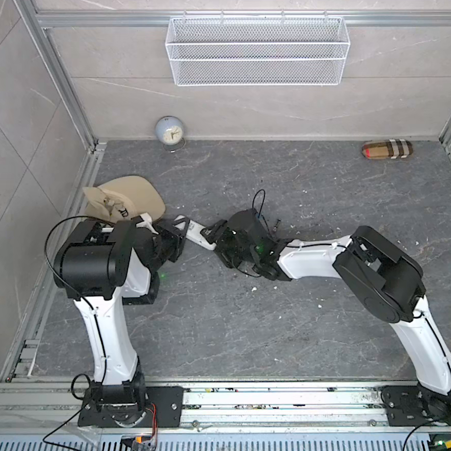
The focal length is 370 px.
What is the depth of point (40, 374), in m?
0.80
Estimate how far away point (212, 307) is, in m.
0.88
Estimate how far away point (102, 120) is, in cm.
120.5
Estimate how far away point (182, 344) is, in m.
0.83
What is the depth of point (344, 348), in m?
0.83
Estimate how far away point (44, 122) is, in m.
1.02
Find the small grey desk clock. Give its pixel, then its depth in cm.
(169, 130), 115.9 cm
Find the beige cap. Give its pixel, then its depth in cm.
(113, 200), 104.3 cm
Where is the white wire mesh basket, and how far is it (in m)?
(195, 58), 0.953 m
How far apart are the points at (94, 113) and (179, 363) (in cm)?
78.9
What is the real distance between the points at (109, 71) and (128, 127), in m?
0.21
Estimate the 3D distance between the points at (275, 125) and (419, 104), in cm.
45.2
